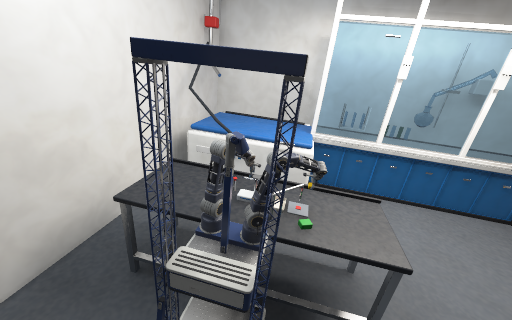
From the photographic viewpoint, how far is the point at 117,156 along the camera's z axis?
2.62m

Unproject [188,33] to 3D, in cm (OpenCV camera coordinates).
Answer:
(-108.3, -203.0, 357.4)

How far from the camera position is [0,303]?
1747mm

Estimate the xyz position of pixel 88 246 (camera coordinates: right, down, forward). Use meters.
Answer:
(-1.754, 0.906, 2.332)

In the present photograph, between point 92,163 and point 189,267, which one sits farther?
point 92,163

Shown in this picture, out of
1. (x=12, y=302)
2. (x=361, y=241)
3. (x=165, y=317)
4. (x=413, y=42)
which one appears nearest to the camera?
(x=165, y=317)

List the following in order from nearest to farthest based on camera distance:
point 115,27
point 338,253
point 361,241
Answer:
point 338,253, point 361,241, point 115,27

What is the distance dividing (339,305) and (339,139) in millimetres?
2379

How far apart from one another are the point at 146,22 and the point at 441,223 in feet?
16.27

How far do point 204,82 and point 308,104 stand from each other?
220.6 centimetres

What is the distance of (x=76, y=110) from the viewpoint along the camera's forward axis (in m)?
2.05

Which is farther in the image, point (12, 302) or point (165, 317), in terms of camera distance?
point (12, 302)

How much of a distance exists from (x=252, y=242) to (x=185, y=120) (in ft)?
10.41

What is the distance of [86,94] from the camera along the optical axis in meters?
2.12

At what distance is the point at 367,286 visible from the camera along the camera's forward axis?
88.03 inches

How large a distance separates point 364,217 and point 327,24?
384.4cm

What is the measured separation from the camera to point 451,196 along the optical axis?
358.3cm

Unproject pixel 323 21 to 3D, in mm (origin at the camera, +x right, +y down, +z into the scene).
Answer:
(1268, -2602, 4183)

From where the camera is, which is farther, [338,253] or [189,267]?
[338,253]

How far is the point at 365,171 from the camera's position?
3.76 m

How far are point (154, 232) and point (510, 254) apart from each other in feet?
14.89

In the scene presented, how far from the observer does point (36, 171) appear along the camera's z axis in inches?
71.79

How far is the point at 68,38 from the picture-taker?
1874 millimetres
